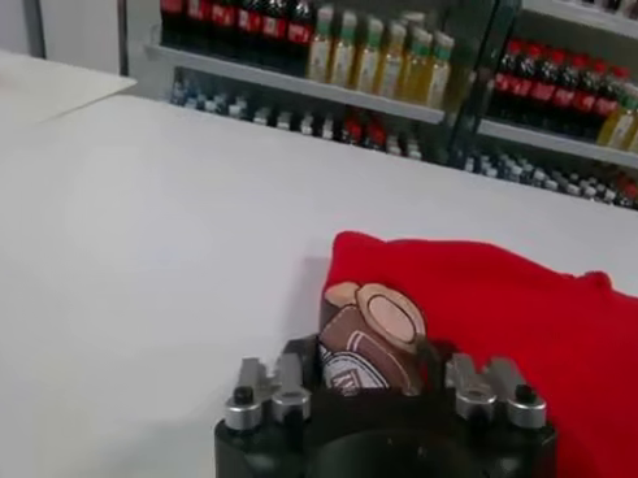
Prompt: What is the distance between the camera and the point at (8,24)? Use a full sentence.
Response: Measured from the camera, the point at (8,24) is 181.3 cm away.

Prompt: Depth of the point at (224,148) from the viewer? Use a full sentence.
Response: The distance between the lens and the point at (224,148) is 46.9 cm.

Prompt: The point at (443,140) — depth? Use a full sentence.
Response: From where the picture was taken, the point at (443,140) is about 131.9 cm away.

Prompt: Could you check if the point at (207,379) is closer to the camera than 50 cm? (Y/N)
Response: Y

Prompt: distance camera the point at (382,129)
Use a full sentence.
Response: In this image, the depth of the point at (382,129) is roughly 150.7 cm.

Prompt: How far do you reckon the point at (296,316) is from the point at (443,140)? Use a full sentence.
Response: The point at (296,316) and the point at (443,140) are 117.9 cm apart.

